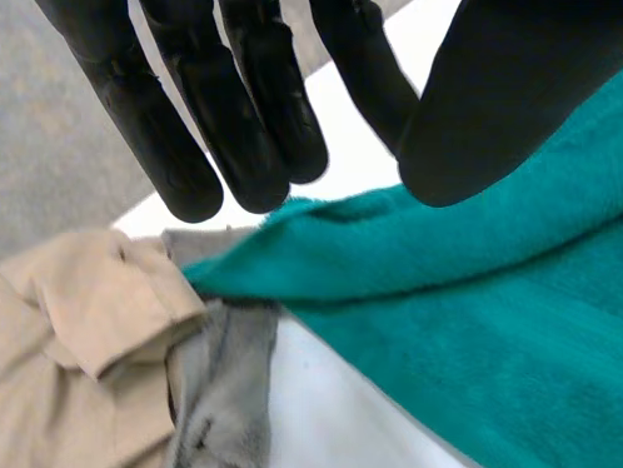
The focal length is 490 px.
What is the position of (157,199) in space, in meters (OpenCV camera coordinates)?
(-0.202, -0.045, 0.646)

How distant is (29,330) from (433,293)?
28.6 centimetres

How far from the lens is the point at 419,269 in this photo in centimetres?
30.7

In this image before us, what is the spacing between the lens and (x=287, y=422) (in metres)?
0.296

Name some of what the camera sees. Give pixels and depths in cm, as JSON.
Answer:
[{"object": "grey cloth", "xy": [228, 401], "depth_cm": 28.8}, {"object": "beige cloth", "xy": [34, 351], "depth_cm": 34.5}]

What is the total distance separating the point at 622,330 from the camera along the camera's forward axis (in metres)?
0.246

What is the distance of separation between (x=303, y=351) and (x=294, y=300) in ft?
0.125

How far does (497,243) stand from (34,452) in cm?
30.4

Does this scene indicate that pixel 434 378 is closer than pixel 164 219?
Yes

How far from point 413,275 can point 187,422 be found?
0.521 ft

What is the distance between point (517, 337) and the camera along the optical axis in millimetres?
265

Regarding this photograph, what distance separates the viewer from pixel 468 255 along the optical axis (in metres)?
0.297

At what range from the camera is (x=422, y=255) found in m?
0.305

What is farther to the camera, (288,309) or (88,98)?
(88,98)

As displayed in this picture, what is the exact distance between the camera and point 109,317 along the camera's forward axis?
28.8 centimetres

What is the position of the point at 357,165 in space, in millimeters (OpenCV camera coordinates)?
(44, -66, 474)

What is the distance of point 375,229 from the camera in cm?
31.4
